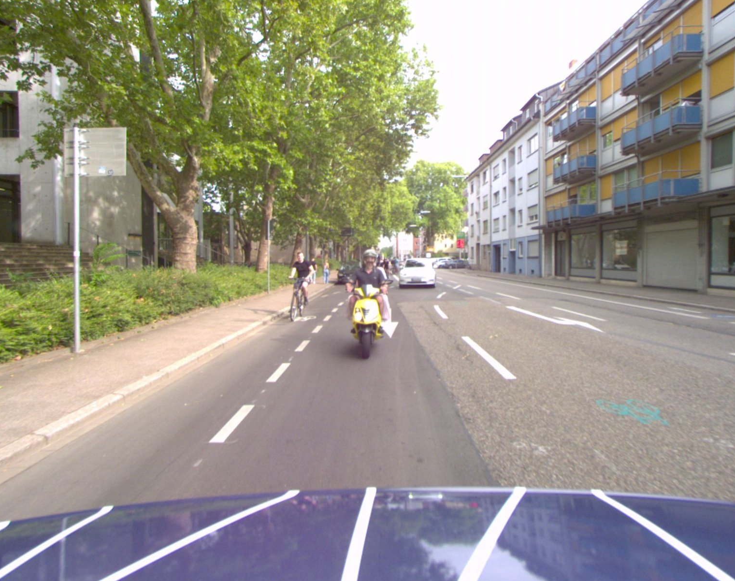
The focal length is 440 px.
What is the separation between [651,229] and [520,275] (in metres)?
17.0

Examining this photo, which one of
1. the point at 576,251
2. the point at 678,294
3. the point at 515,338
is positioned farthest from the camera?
the point at 576,251

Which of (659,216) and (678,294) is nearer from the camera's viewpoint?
(678,294)

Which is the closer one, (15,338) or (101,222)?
(15,338)

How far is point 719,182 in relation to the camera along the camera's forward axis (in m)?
15.9

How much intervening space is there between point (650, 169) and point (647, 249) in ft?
12.1

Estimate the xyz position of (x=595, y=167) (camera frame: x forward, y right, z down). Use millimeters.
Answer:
(24361, 12919, -6968)

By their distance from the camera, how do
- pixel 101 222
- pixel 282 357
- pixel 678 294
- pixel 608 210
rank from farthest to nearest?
pixel 608 210 > pixel 101 222 > pixel 678 294 > pixel 282 357

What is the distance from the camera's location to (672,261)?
18.7 m

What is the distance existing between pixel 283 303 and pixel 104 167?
10292mm

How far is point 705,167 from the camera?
16.4 m

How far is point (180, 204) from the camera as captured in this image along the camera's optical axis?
12.8 meters

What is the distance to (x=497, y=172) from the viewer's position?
45526mm

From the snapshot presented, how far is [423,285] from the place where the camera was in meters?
26.0

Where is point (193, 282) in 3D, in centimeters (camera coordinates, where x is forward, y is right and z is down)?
(1192, -468, -25)

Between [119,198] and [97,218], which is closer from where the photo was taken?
[97,218]

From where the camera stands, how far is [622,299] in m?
17.3

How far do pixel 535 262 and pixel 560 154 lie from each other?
8.61 metres

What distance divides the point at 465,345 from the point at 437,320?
3331 mm

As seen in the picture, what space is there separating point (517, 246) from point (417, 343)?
3341 centimetres

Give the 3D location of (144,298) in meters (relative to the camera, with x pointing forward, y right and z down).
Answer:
(9.97, -5.01, 0.17)

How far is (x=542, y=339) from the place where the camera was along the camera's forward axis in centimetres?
866

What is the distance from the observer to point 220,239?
5691cm
